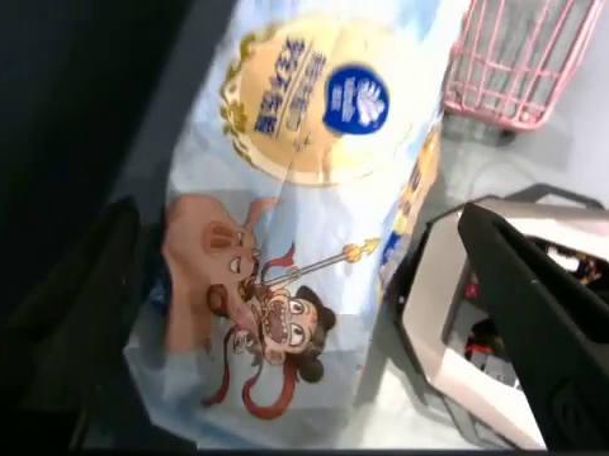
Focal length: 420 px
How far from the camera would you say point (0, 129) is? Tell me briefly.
The scene depth at point (0, 129) is 0.24m.
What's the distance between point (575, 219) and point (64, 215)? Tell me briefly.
Measured in 3D, the distance from point (575, 219) to point (64, 215) is 0.99m.
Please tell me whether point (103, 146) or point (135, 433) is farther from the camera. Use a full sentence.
When point (103, 146) and point (135, 433) are compared by camera distance, the farther is point (103, 146).
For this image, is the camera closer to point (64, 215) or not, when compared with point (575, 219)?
yep
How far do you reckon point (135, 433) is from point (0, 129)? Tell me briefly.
Taking depth into account, point (135, 433) and point (0, 129) are 0.19m apart.
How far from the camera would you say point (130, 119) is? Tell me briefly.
The image puts point (130, 119) at a depth of 0.25m.
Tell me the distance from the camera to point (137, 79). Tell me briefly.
Point (137, 79) appears at a camera distance of 0.25m.
